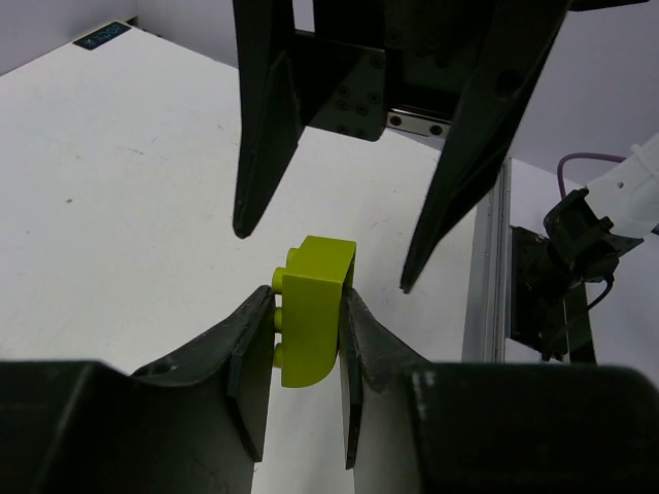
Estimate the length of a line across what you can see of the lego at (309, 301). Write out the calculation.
True span ≈ 5.4 cm
Opposite edges: (300, 386), (317, 237)
Span in pixels = √((317 − 300)² + (386 − 237)²) = 150 px
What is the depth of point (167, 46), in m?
0.698
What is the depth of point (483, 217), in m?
0.623
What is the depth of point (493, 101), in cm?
13.2
